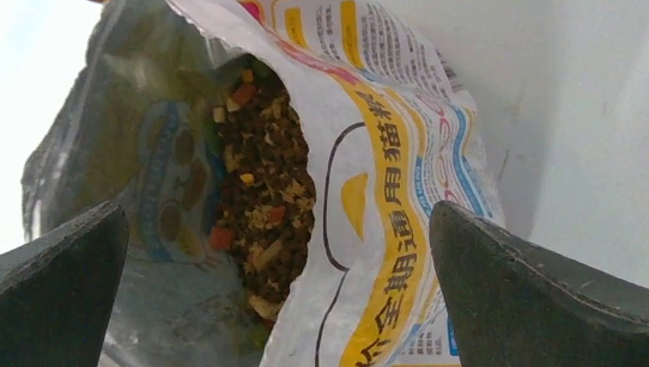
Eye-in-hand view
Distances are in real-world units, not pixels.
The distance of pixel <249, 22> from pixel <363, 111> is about 6.2 centimetres.
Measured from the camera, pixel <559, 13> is 42.2 centimetres away.
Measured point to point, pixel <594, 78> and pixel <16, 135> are 66.5 centimetres apart.
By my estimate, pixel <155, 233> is 29.3 centimetres from the camera.
